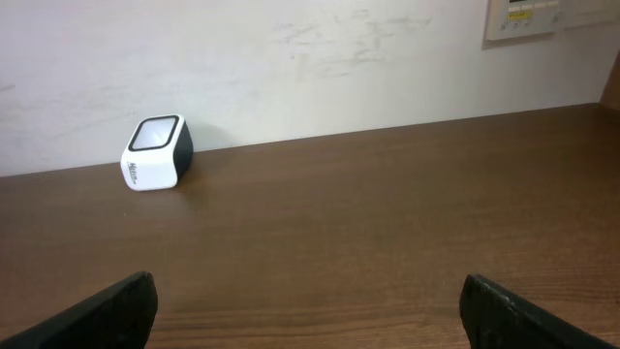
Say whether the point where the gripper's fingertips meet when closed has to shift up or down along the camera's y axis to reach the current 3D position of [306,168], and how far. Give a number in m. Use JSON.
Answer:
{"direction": "up", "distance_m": 0.043}

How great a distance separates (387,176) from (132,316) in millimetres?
417

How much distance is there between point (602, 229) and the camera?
0.32 m

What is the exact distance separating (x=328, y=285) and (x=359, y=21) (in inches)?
17.02

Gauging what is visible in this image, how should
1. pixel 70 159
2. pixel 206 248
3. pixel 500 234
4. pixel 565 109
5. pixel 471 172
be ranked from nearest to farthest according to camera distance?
1. pixel 500 234
2. pixel 206 248
3. pixel 471 172
4. pixel 565 109
5. pixel 70 159

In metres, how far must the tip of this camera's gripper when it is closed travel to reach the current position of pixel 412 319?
0.21

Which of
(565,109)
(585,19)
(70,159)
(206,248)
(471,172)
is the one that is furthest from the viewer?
(70,159)

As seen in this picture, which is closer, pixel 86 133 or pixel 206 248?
pixel 206 248

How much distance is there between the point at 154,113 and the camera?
0.60m

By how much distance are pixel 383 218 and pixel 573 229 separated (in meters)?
0.20

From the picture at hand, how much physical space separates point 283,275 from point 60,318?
10.73 inches

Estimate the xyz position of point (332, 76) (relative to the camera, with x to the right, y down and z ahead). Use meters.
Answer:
(0.046, -0.177, 0.571)

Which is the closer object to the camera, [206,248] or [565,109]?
[206,248]

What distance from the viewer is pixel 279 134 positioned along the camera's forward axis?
62.6 centimetres

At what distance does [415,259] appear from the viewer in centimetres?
32.2

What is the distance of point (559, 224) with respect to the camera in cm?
33.8

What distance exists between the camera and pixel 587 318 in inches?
9.71

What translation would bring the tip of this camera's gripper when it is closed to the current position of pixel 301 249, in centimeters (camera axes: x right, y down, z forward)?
(-0.6, 5.1, 26.1)

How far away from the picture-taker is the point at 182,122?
54.8 centimetres

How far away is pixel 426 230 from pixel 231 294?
0.22 meters

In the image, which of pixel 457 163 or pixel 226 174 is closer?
pixel 457 163

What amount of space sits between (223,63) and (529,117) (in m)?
0.57

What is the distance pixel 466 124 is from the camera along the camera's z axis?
586 mm

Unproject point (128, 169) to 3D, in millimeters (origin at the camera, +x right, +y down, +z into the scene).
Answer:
(-288, -7, 503)

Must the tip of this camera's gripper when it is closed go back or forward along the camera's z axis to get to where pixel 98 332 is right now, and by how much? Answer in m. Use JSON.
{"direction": "back", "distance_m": 0.025}

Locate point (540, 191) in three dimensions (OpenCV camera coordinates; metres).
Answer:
(0.291, 0.023, 0.390)

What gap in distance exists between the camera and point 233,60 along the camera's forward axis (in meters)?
0.56
